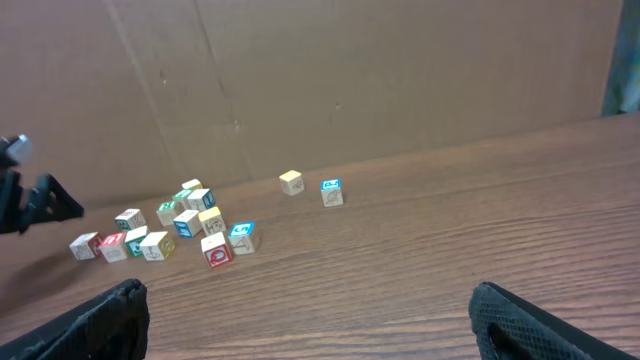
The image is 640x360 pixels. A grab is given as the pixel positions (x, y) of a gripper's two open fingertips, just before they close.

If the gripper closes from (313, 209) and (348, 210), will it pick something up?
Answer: No

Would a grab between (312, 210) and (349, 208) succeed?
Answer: No

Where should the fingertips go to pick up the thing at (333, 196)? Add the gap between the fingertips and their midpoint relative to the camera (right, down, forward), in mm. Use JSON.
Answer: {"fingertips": [[317, 201], [350, 194]], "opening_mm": 51, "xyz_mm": [26, 30, 497]}

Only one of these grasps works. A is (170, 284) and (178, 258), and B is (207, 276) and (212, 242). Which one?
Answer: B

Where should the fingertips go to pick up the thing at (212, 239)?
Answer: [[195, 255], [237, 264]]

